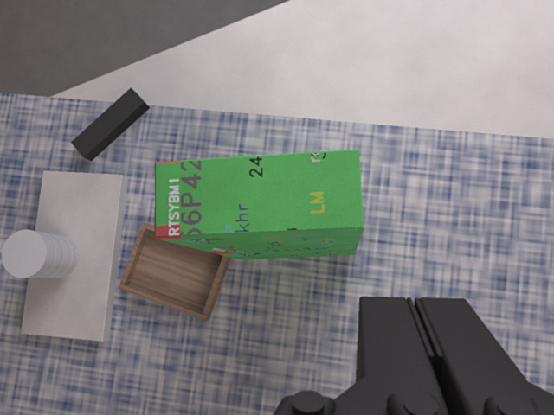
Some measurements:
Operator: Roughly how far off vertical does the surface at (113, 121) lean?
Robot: 89°.
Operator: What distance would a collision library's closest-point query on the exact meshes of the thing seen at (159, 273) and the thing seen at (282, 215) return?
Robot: 6mm.
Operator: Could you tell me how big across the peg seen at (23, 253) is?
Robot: 35mm.
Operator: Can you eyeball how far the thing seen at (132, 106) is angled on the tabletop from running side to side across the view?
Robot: 42°.
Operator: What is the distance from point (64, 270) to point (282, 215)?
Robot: 259mm.
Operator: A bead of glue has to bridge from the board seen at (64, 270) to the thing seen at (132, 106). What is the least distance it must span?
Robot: 12mm.
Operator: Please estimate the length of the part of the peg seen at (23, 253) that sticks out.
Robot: 47mm.
